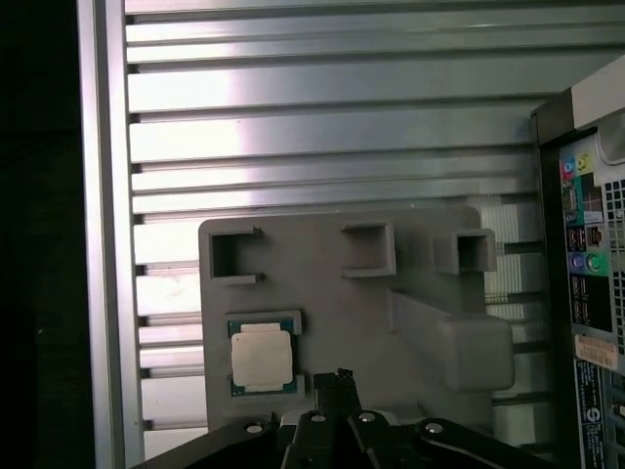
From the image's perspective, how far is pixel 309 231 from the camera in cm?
29.7

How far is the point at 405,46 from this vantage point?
1.018ft

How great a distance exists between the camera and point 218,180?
305mm

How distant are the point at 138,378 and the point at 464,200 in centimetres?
29.2

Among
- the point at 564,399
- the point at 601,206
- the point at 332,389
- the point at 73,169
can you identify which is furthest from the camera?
the point at 73,169

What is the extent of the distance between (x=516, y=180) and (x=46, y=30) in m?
1.390

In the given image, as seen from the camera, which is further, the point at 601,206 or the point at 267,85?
the point at 267,85

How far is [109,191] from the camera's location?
0.302m

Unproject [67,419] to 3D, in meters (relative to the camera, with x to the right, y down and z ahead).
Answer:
(-0.705, 0.526, 1.113)

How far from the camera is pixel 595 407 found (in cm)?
28.6

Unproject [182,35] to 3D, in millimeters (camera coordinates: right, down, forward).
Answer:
(-103, -162, 307)

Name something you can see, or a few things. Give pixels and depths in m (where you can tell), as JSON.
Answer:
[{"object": "cpu", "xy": [262, 357], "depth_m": 0.278}, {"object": "fixture block", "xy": [429, 292]}]

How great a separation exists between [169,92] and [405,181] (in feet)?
0.656

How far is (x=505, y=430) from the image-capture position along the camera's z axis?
11.86 inches

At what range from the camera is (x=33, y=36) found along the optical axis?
1.142 m

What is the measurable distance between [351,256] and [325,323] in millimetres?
55

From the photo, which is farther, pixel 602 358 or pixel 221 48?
pixel 221 48

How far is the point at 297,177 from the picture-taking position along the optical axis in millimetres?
306
